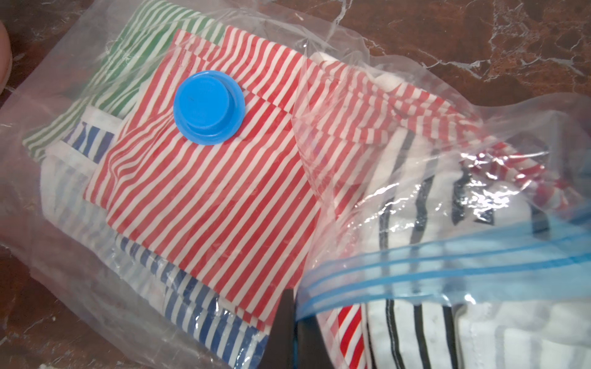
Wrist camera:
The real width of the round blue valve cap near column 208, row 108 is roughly 1.9 inches.
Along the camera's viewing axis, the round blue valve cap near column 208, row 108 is 5.6 inches out.
